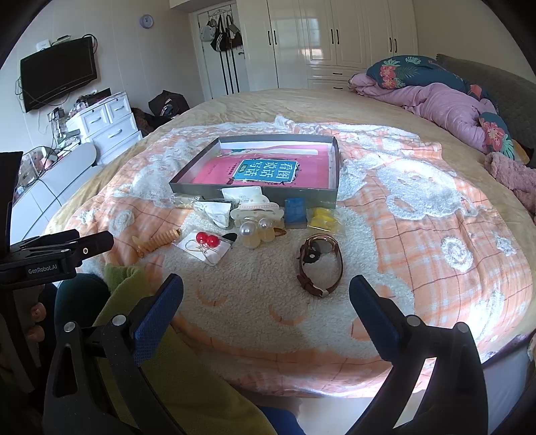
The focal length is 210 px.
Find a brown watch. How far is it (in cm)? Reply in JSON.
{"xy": [319, 264], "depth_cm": 23.4}
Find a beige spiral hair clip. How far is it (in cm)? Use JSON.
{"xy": [157, 242], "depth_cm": 28.1}
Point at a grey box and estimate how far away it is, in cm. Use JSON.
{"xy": [304, 194], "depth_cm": 29.9}
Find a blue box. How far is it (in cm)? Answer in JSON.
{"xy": [295, 211], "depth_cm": 28.0}
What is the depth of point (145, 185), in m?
0.442
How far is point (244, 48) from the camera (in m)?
1.999
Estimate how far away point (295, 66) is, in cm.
210.9
